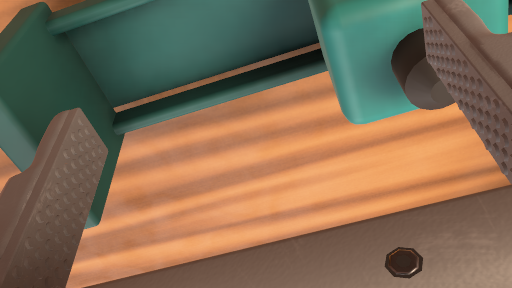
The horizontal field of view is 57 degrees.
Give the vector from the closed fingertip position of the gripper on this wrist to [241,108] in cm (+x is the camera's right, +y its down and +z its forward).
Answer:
(-0.8, -0.4, 16.3)

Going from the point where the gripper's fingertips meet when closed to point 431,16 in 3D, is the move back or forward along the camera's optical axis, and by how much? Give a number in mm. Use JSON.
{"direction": "back", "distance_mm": 22}

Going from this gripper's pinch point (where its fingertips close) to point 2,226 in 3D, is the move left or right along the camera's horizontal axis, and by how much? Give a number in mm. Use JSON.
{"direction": "left", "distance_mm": 60}

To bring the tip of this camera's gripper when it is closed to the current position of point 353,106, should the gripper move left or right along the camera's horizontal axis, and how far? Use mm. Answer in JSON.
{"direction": "right", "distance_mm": 42}

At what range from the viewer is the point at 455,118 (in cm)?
33.0

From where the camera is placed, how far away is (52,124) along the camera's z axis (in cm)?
15.1

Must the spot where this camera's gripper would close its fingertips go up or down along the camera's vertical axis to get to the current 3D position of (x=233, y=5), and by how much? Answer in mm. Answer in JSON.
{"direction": "up", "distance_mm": 54}

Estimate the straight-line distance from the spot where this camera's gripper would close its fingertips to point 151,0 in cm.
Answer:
10.7

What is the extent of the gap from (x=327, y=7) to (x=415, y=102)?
0.154 ft

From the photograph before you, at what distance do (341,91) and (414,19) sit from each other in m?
0.04

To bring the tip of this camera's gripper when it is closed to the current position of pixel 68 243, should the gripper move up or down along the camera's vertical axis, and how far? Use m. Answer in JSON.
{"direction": "down", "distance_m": 0.047}

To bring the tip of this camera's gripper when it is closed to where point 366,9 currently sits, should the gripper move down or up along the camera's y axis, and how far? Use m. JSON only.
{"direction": "up", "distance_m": 0.028}

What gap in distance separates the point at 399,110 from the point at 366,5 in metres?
0.05

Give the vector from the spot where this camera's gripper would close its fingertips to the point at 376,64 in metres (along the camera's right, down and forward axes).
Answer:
(0.048, -0.010, 0.027)

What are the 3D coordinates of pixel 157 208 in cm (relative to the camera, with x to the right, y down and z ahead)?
(-7.7, 5.0, 37.1)

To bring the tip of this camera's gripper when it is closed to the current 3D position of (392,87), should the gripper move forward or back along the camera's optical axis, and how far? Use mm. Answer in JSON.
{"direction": "forward", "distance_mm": 34}

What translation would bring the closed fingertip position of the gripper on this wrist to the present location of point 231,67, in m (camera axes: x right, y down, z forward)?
(-0.012, -0.025, 0.124)

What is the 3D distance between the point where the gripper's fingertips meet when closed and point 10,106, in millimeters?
107

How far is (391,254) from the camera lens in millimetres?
63

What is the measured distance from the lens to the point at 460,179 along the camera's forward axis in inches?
14.44
